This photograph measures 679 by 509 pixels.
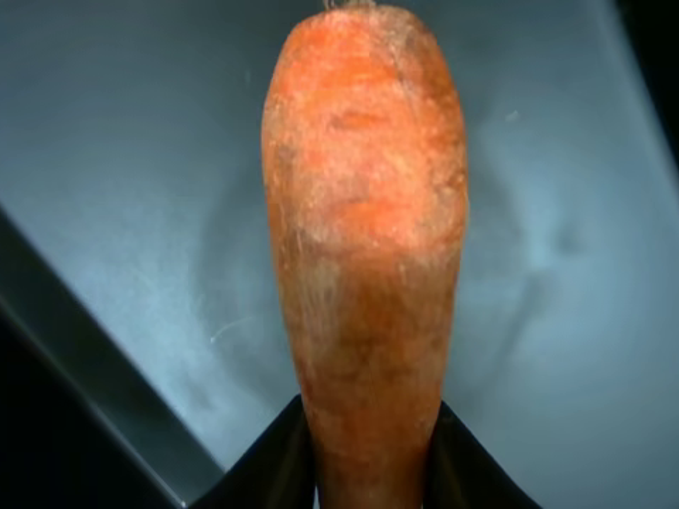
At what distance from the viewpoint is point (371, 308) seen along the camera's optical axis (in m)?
0.064

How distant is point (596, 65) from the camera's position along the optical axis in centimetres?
10.8

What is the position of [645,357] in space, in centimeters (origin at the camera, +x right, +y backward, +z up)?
(8.7, -12.4, -2.9)

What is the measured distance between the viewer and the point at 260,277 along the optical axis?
0.418ft

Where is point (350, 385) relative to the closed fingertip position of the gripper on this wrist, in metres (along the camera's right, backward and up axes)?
(-0.004, 0.027, 0.015)

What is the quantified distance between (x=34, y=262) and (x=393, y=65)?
0.113 metres

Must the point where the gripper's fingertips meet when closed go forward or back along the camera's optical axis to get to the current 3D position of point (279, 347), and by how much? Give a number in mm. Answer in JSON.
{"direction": "forward", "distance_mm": 38}

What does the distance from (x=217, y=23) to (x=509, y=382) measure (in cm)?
12.3

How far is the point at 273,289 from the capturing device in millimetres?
128

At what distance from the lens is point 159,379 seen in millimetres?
136

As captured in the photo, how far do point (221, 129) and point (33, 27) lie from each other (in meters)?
0.049

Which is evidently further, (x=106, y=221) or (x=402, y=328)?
(x=106, y=221)

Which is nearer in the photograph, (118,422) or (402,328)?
(402,328)

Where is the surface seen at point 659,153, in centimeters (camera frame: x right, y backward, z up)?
(8.1, -11.1, 2.6)

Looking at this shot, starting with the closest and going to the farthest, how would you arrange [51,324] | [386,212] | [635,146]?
1. [386,212]
2. [635,146]
3. [51,324]

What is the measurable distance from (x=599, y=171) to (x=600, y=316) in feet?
0.130

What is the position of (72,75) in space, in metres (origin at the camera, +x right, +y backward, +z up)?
(-0.065, -0.116, 0.044)

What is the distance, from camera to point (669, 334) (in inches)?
4.79

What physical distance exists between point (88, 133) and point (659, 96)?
141 mm

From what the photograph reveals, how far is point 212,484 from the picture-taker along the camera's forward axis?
0.144 metres

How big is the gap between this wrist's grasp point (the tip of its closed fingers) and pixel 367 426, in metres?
0.026

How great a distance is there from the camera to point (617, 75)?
10.8 centimetres

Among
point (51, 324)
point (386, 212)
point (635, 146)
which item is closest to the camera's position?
point (386, 212)

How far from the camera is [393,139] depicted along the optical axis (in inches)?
2.49

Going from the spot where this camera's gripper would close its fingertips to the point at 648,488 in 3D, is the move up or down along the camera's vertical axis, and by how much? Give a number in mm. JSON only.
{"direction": "down", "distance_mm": 41}

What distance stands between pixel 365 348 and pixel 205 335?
0.079 m

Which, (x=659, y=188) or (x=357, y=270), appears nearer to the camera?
(x=357, y=270)
